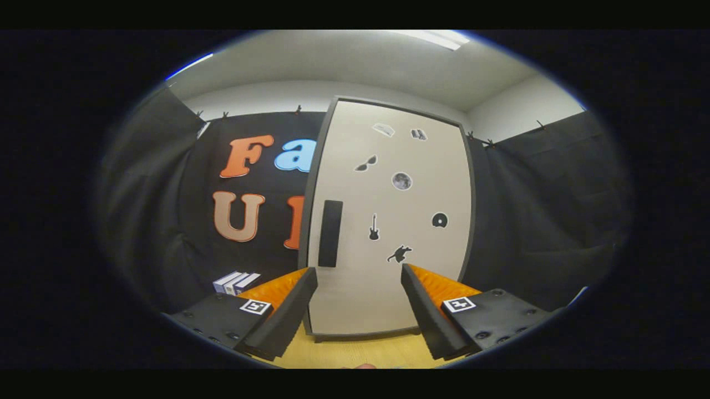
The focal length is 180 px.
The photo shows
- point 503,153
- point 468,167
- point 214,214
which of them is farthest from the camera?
point 503,153

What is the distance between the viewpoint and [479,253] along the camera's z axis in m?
1.024

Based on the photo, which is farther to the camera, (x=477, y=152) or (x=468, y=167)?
(x=477, y=152)

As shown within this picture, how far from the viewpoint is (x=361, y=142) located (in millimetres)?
389

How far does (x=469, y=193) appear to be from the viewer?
0.437 metres

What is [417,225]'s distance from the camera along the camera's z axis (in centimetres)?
38.9

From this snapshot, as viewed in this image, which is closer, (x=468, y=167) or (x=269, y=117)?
(x=468, y=167)

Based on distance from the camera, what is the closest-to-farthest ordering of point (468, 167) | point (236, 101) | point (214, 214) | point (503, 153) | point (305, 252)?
point (305, 252), point (468, 167), point (214, 214), point (503, 153), point (236, 101)

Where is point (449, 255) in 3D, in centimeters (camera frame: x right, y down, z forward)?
(22.8, 14.0, 40.2)

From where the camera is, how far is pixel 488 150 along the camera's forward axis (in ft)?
4.000

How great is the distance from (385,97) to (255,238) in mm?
2351

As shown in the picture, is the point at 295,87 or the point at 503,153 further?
the point at 295,87

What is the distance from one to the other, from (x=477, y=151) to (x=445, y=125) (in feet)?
3.478

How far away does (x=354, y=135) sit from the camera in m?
0.389

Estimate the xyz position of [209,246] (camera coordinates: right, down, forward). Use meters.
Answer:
(-0.853, 0.264, 0.751)

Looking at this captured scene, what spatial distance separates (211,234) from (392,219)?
0.998 m

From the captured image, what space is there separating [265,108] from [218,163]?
1284 mm

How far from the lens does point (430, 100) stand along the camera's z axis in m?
2.136

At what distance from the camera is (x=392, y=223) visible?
37.7cm

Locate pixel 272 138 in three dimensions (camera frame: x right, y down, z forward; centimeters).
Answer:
(-52.8, -47.8, 94.4)

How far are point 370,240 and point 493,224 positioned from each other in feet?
3.919

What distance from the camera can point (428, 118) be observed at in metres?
0.456

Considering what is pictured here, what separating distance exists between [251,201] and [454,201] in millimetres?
905
